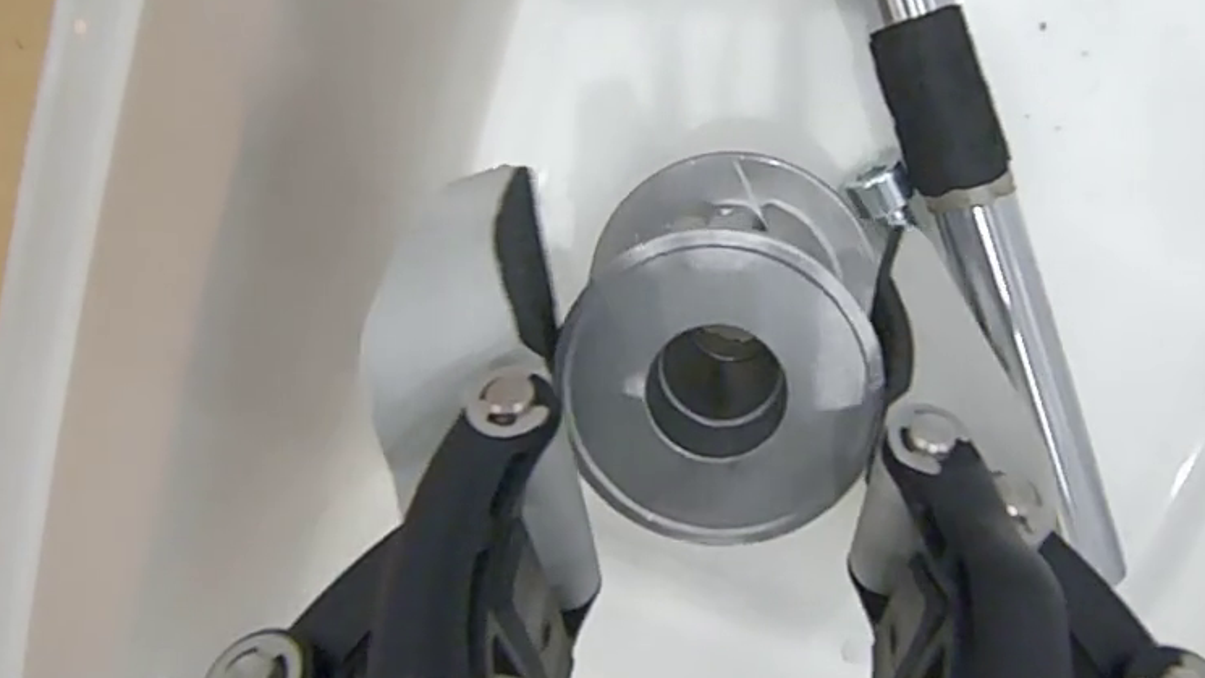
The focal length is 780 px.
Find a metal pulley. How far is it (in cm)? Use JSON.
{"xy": [712, 389], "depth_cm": 11.3}
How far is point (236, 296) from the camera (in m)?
0.12
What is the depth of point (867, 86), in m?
0.16
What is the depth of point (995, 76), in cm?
15.4
